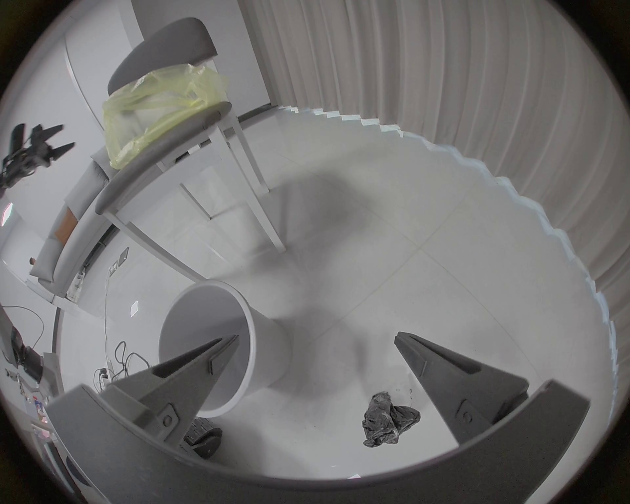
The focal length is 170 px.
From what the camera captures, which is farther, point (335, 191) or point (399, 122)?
point (399, 122)

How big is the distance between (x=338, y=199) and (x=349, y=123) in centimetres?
93.3

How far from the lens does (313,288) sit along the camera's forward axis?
1.600ft

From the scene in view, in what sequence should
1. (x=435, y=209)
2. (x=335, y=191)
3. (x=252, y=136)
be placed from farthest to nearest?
(x=252, y=136)
(x=335, y=191)
(x=435, y=209)

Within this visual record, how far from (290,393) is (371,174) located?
0.85 m

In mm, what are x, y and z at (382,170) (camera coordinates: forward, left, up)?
(715, -314, 383)

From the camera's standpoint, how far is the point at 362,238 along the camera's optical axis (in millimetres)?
543

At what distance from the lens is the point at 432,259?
45.5cm

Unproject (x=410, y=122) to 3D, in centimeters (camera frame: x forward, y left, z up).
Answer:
(80.9, -59.4, 80.3)

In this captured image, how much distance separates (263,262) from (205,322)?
27.6 centimetres

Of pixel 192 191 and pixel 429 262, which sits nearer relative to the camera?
pixel 429 262

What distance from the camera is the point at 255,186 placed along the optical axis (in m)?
0.83

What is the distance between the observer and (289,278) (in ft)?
1.71

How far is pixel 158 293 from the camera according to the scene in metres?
0.60

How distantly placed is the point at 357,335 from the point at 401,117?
124.7cm

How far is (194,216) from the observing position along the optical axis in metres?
0.84

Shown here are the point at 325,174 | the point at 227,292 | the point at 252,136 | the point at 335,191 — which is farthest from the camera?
the point at 252,136

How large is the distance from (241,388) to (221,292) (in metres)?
0.17

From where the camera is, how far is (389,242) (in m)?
0.52

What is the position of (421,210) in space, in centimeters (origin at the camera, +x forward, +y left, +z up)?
(55.6, -39.4, 15.6)

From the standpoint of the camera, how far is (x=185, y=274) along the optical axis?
1.611 ft

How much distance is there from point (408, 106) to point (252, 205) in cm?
108.8

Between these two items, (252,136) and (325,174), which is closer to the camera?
(325,174)
